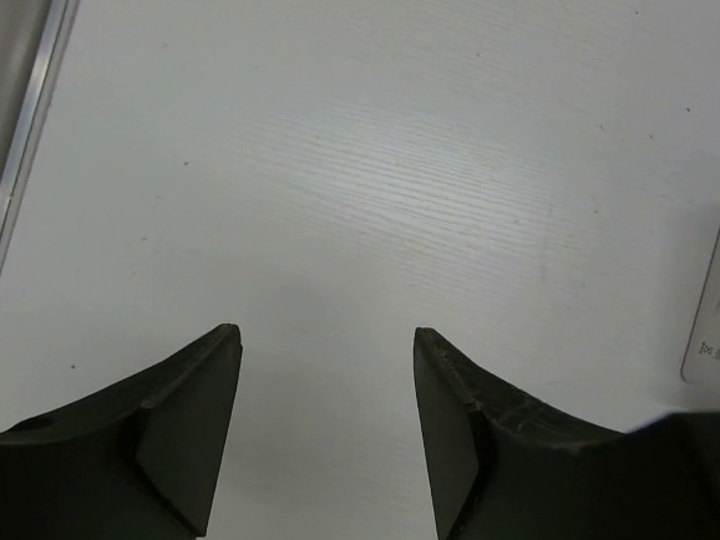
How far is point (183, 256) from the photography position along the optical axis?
345 mm

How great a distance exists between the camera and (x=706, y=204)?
364 millimetres

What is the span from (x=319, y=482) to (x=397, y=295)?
0.15m

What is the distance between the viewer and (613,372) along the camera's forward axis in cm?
35.9

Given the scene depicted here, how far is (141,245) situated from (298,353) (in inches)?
5.37

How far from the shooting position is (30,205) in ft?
1.12

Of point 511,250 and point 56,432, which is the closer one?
point 56,432

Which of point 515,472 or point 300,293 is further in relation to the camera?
point 300,293

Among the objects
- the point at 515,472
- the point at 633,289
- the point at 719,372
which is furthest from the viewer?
the point at 633,289

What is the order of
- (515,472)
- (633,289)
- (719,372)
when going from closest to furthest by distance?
(515,472) → (719,372) → (633,289)

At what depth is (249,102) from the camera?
1.145 feet

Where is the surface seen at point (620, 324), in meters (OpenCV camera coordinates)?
(0.190, 0.040, 0.360)

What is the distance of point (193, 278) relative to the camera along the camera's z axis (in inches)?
13.59

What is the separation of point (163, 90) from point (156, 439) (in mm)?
324

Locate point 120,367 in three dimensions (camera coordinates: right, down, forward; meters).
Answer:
(-0.172, 0.070, 0.342)

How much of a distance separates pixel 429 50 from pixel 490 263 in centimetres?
15.9

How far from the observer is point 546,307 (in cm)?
35.7

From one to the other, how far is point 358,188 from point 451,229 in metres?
0.07

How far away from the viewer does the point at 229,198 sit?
0.35 metres

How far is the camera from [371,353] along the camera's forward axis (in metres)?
0.35

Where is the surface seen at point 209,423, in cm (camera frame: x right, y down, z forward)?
(-3.7, 3.7, 11.6)

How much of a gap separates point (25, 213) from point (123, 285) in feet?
0.29
